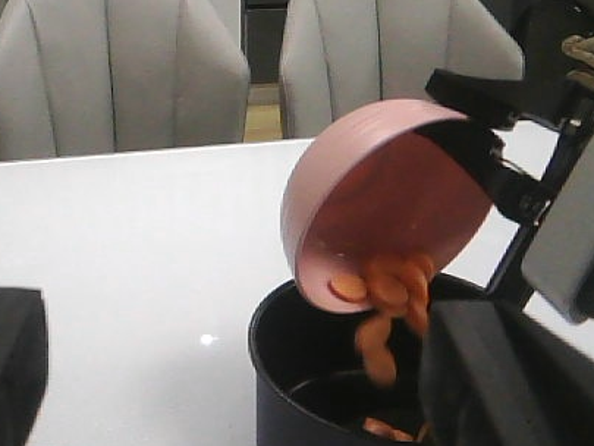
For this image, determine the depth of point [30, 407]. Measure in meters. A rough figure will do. 0.09 meters.
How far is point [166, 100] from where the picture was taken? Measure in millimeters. 1333 millimeters.
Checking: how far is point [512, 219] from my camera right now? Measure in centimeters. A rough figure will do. 34 centimeters.
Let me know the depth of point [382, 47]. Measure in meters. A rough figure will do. 1.43 meters.
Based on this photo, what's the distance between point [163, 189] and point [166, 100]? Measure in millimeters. 564 millimeters.
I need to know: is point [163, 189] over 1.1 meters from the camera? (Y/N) N.
